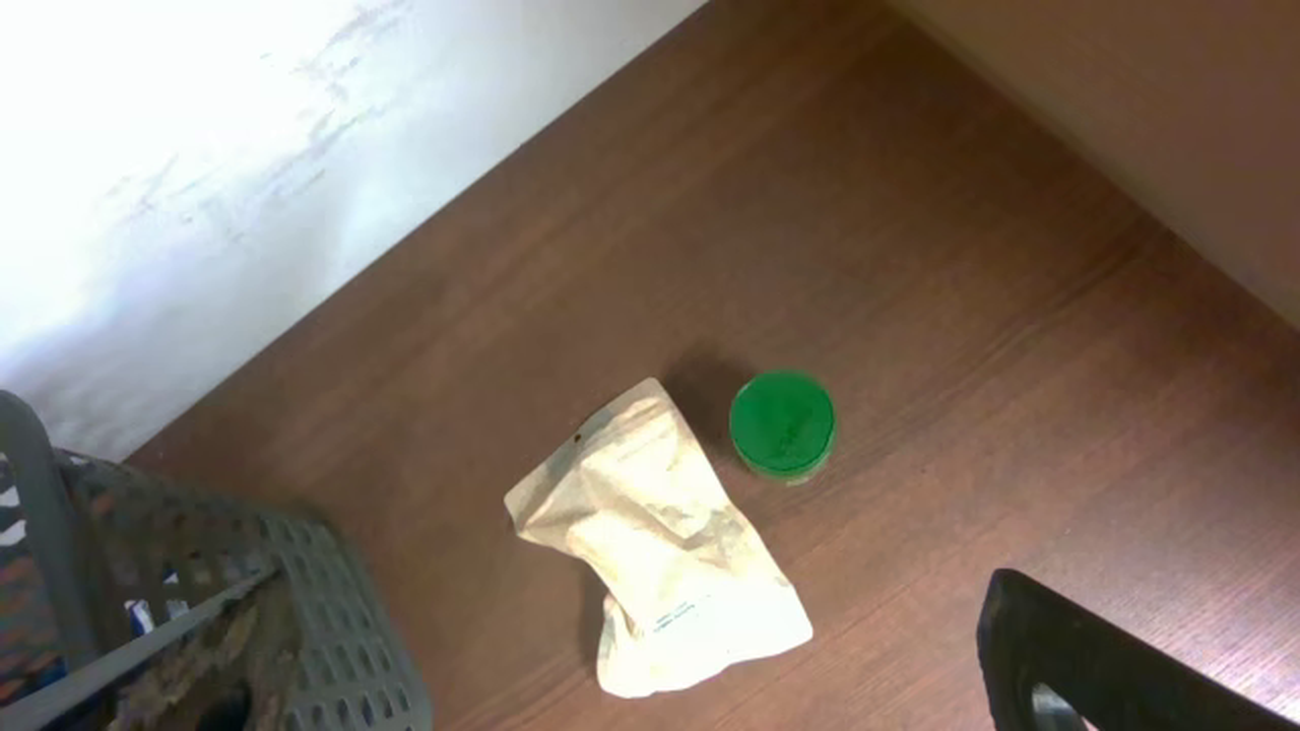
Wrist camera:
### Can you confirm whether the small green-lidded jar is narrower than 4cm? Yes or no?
No

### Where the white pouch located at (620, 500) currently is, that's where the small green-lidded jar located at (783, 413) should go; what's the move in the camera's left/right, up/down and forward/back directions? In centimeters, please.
10.4cm to the left, 6.6cm down, 5.5cm forward

